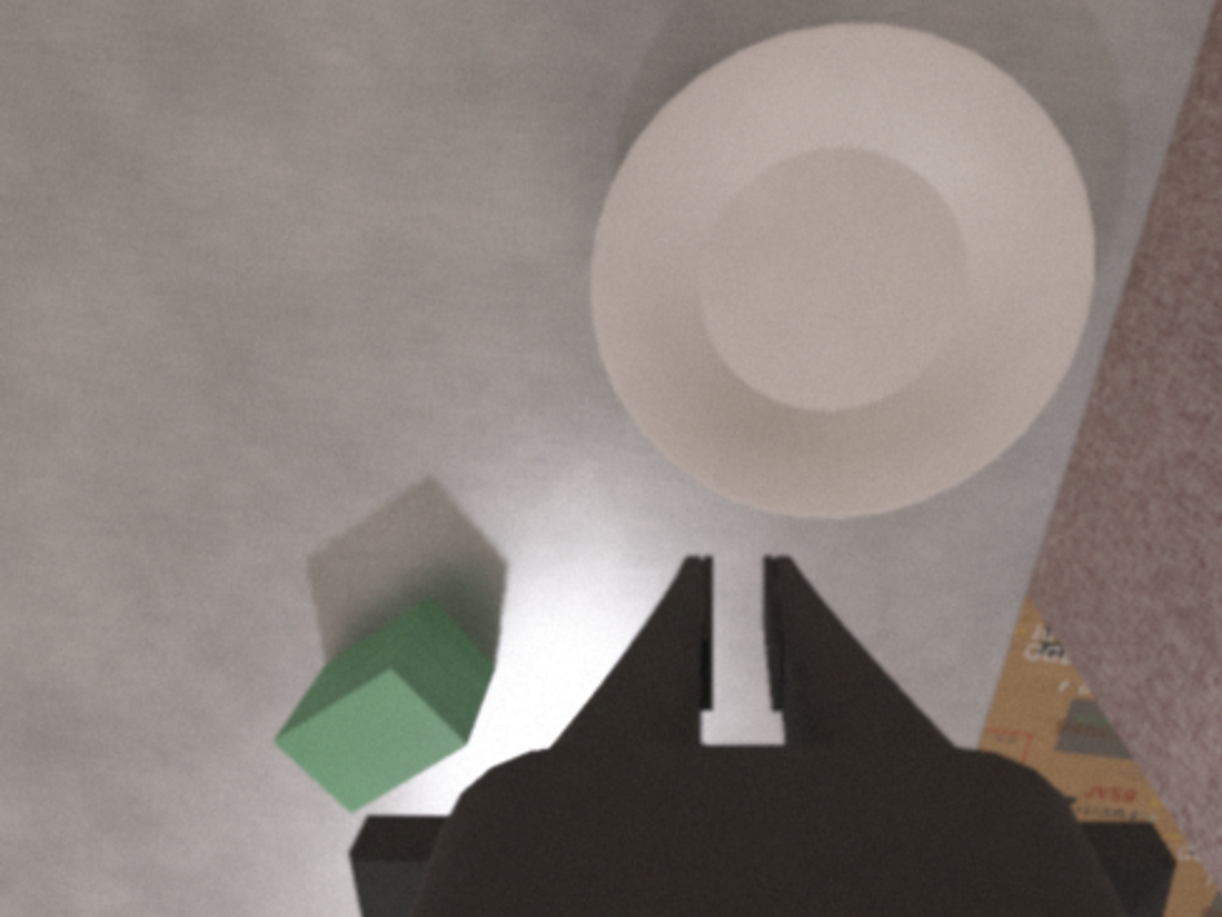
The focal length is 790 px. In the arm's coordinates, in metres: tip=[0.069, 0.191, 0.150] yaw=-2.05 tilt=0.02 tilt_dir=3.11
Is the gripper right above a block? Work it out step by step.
Block: at (389, 707)
Where the gripper would land: (722, 357)
Offset right in the image ≈ -0.126 m
Offset up in the image ≈ -0.123 m
Image right, in the arm's axes = (cos(yaw), sin(yaw)) = (cos(-2.05), sin(-2.05)) = (-0.461, -0.887)
Image up, in the arm's axes = (-sin(yaw), cos(yaw)) = (0.887, -0.461)
Move = offset right × image right + offset up × image up = -0.126 × (-0.461, -0.887) + (-0.123) × (0.887, -0.461) = (-0.051, 0.168) m
New position = tip + move = (0.069, 0.191) + (-0.051, 0.168) = (0.018, 0.359) m
Length of the move = √((-0.051)² + 0.168²) = 0.176 m
Lined up (within 0.02 m)? 0.176 ≥ 0.02, so no
